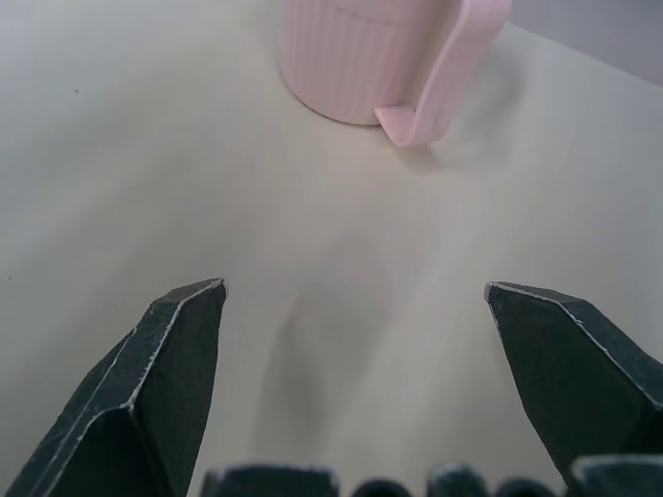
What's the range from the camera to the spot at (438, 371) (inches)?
around 5.2 inches
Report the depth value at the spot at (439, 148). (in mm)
around 191 millimetres
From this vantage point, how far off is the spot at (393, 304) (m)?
around 0.145 metres
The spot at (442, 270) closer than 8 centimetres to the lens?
no
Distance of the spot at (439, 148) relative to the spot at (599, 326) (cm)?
around 13.6 centimetres
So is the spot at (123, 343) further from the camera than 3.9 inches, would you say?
no
